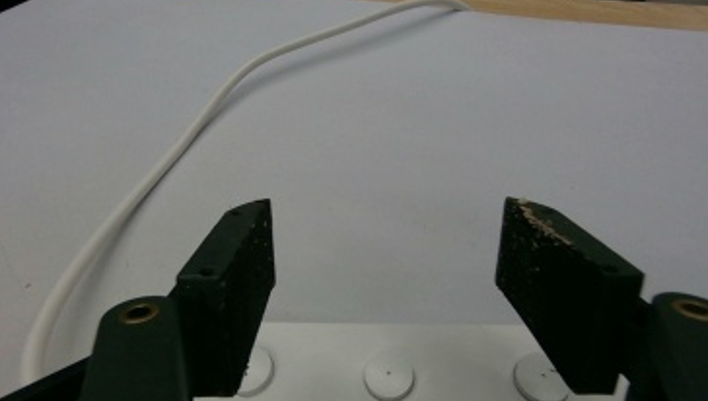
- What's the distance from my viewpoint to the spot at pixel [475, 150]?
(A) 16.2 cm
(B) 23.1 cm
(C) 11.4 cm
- B
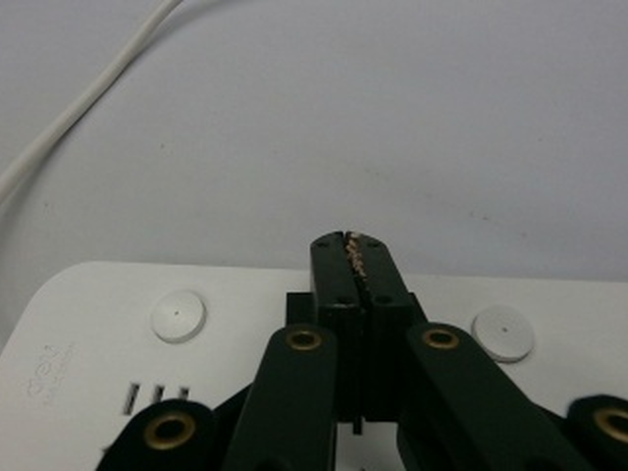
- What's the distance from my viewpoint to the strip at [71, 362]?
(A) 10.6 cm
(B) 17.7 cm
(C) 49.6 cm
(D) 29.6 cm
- A
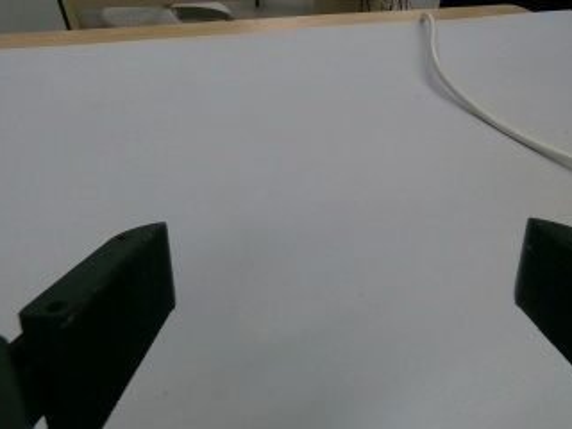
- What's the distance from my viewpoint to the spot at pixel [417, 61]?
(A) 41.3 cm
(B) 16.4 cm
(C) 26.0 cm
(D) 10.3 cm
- A
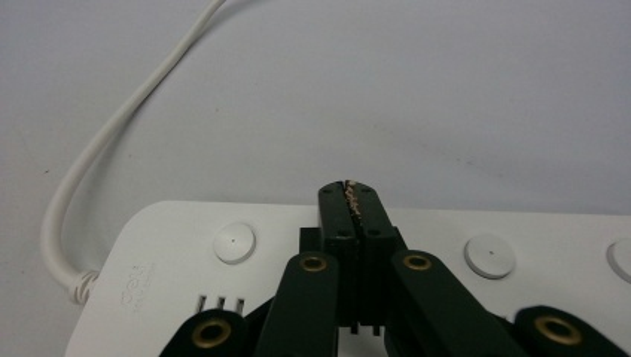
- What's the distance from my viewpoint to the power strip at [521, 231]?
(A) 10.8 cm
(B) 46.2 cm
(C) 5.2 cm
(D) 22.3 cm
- A
